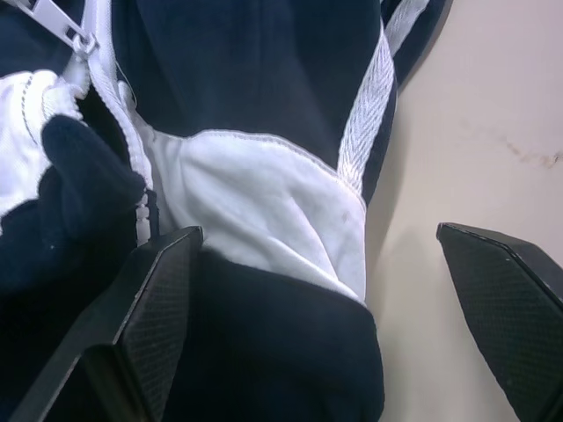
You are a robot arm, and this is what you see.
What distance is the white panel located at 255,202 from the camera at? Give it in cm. 9.8 centimetres
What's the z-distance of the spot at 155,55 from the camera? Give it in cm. 11.1 centimetres
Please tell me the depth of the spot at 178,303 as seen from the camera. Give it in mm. 82 millimetres
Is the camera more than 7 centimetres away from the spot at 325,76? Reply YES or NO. YES
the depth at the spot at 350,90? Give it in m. 0.112 metres
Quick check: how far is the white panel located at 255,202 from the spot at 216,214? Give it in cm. 1.2 centimetres
